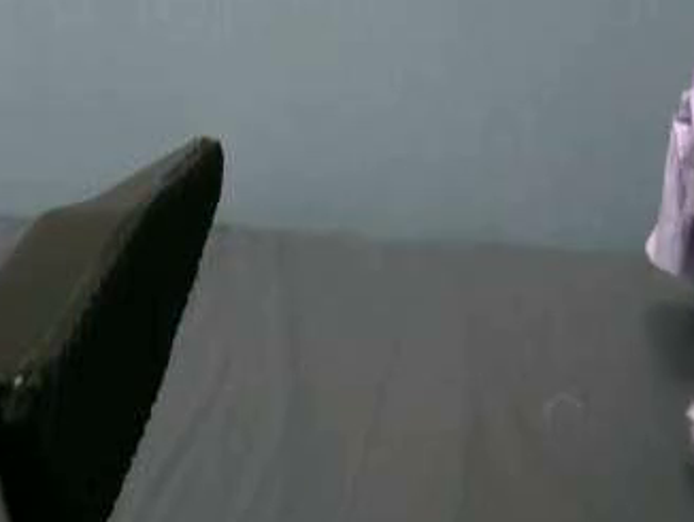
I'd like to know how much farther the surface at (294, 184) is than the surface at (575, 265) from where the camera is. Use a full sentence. Taking the surface at (575, 265) as the reference, the surface at (294, 184) is farther away by 15.2 centimeters.
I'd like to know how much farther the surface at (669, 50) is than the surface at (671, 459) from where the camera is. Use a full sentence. Taking the surface at (671, 459) as the reference, the surface at (669, 50) is farther away by 23.8 centimeters.
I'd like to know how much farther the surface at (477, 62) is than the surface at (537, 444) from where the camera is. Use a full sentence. Taking the surface at (537, 444) as the reference, the surface at (477, 62) is farther away by 26.7 centimeters.
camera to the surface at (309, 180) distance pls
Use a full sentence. The distance from the camera to the surface at (309, 180) comes out to 85.3 centimeters.
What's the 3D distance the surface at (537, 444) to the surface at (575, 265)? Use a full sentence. The distance separating the surface at (537, 444) and the surface at (575, 265) is roughly 25.6 centimeters.
